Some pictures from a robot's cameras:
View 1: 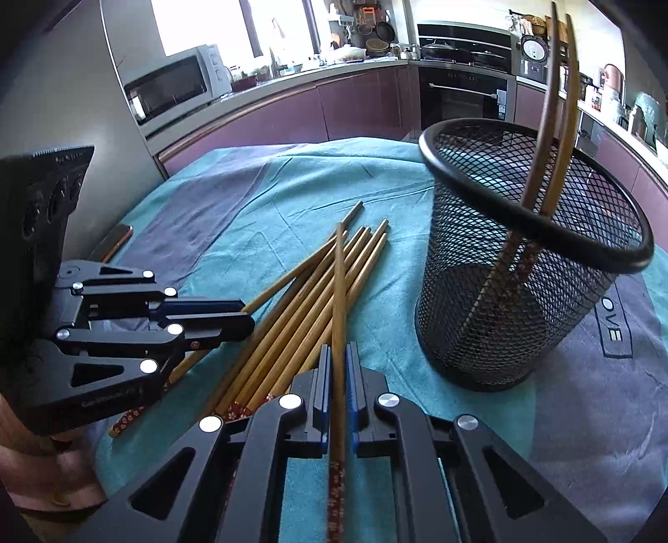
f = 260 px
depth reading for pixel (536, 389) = 10 cm
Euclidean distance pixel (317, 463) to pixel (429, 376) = 7 cm
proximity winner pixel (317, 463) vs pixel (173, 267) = pixel (317, 463)
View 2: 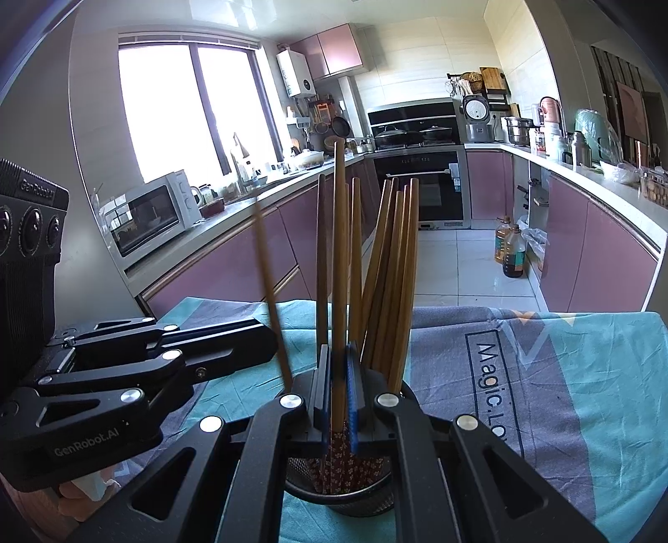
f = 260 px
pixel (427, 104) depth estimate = 188 cm
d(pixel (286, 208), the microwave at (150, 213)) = 62 cm
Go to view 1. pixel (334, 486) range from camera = 8 cm
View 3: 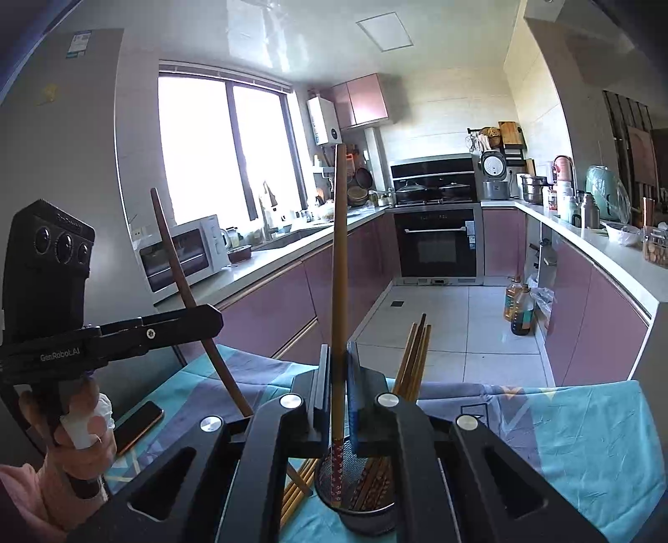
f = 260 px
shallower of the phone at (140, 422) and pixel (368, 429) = pixel (368, 429)
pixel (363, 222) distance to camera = 188 cm
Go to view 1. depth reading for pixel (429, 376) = 12 cm
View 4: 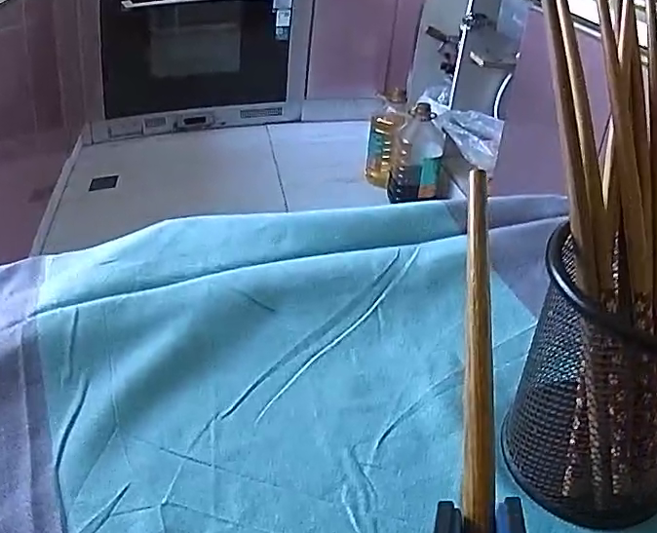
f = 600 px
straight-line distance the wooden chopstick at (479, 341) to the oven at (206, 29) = 232 cm
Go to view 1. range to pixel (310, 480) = 9 cm
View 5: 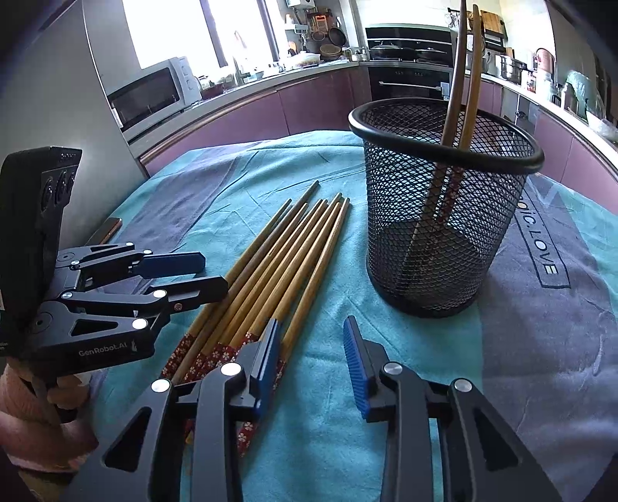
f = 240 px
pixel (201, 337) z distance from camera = 13 cm
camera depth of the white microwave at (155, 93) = 54 cm
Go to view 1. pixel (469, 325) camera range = 9 cm
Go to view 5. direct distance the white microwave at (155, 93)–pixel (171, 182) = 64 cm
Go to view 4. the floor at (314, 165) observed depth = 215 cm
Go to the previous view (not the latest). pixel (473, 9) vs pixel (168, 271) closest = pixel (168, 271)
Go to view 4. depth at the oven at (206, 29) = 219 cm
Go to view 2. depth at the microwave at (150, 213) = 72 cm
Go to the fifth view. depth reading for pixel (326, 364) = 12 cm
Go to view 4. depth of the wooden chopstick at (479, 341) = 15 cm
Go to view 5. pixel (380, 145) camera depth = 7 cm
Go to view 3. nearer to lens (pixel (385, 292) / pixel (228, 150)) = pixel (228, 150)
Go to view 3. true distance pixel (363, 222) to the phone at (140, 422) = 181 cm
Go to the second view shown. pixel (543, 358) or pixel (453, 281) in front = pixel (543, 358)
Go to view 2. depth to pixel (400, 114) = 204 cm
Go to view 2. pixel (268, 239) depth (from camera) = 105 cm
